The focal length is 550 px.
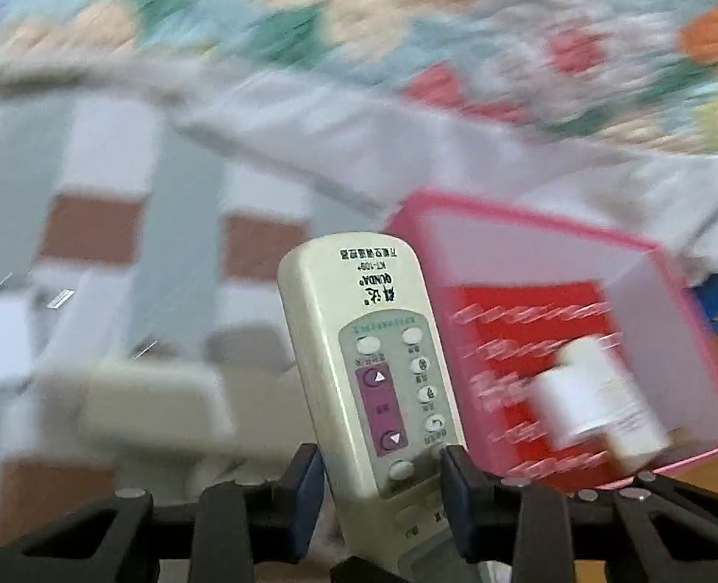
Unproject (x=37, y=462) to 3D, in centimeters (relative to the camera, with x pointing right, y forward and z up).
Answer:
(-18.4, 26.4, -9.4)

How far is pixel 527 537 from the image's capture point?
0.076 metres

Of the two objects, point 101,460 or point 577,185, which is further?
point 577,185

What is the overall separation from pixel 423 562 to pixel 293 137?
1.145 feet

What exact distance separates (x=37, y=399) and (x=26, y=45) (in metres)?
0.238

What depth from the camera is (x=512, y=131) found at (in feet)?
1.428

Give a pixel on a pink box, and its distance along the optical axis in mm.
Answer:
(652,287), 470 mm

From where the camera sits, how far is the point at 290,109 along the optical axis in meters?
0.407

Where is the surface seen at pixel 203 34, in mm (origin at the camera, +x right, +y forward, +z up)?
(-113, 359, 189)

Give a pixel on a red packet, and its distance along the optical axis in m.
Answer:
(519, 347), 0.424 m

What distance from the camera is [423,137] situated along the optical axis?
0.432 metres

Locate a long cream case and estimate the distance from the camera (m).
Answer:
(150,406), 0.303 m

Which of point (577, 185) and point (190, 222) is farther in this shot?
point (577, 185)

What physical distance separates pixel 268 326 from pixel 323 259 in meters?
0.241

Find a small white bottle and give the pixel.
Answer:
[600,406]

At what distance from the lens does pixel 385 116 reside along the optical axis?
0.420m

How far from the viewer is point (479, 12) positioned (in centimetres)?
34.8

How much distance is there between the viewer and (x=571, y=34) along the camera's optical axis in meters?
0.341

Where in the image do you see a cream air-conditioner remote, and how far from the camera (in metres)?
(371, 369), 0.144 metres

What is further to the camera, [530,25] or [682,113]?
[682,113]

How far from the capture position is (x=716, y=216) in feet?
1.802

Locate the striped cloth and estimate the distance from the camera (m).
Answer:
(3,192), 0.345 m

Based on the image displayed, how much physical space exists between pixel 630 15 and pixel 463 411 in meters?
0.291
